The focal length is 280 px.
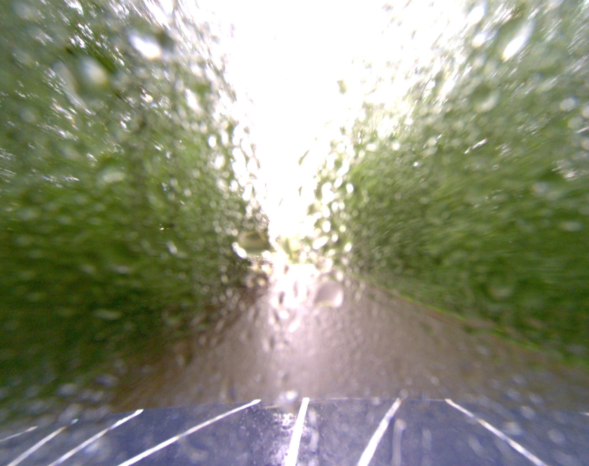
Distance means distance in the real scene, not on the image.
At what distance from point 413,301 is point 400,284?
3.07 m

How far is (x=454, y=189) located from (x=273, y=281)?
11.7m

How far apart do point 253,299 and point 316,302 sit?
9.01 feet

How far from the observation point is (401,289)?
1065 centimetres

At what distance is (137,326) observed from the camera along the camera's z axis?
5.15 meters

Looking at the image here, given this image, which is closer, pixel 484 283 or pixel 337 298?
pixel 484 283

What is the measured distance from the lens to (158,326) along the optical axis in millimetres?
5535

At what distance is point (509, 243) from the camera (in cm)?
602

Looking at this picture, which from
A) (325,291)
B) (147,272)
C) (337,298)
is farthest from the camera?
(325,291)

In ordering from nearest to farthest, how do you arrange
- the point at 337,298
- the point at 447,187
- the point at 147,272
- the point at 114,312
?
1. the point at 147,272
2. the point at 114,312
3. the point at 447,187
4. the point at 337,298

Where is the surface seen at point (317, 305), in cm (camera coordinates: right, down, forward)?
(73, 236, 877)

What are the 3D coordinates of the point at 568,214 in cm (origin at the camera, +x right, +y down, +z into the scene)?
(508, -33, 498)

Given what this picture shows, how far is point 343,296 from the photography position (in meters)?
10.3

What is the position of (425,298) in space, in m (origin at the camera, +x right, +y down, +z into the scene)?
(4.43, 2.19, 9.05)

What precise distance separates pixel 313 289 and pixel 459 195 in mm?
6965

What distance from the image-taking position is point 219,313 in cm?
834

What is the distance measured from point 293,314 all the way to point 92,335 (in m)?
4.50

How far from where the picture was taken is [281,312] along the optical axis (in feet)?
26.3

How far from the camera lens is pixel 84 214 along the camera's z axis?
37.5ft

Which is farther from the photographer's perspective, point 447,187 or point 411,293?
point 411,293

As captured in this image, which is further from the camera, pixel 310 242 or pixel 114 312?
pixel 310 242

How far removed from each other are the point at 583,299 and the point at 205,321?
25.5 feet

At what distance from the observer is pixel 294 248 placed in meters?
62.3
